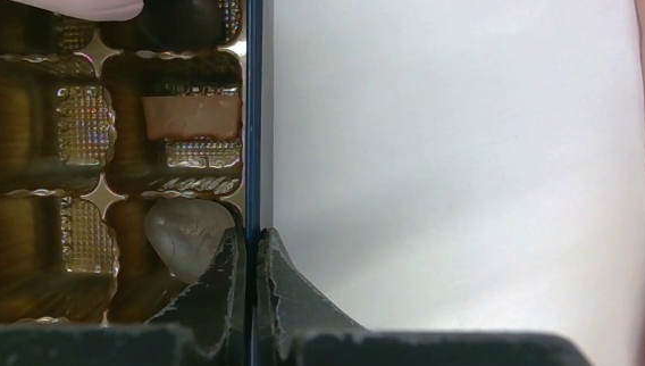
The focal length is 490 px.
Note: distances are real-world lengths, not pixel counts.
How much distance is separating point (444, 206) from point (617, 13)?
147 millimetres

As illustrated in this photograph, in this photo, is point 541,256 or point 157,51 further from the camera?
point 541,256

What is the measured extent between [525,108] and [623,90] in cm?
6.5

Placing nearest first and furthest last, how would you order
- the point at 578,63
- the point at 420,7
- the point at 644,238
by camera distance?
the point at 420,7 → the point at 578,63 → the point at 644,238

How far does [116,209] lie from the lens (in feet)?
0.536

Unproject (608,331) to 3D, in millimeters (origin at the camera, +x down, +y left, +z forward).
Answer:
(89, -169, 316)

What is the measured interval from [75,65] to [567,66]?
0.833 ft

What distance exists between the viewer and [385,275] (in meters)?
0.267

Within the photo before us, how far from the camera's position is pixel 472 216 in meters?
0.279

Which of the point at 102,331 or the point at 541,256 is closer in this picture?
the point at 102,331

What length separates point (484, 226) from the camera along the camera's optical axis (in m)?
0.282

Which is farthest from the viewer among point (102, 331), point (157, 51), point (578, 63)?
point (578, 63)

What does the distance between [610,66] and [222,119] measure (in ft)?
0.776

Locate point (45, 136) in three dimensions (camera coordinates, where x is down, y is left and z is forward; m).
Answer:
(-0.018, 0.109, 0.181)

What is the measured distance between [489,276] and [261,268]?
211 millimetres

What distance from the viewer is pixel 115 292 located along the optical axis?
0.170m

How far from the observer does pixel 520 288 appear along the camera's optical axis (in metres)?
0.294

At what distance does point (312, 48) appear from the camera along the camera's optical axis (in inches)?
9.51

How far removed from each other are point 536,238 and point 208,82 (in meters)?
0.211

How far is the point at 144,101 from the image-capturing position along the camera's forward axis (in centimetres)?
17.2

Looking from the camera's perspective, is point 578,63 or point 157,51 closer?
point 157,51

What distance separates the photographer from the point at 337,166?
25.2 centimetres

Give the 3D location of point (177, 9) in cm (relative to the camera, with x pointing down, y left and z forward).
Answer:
(-6.1, 5.1, 16.7)
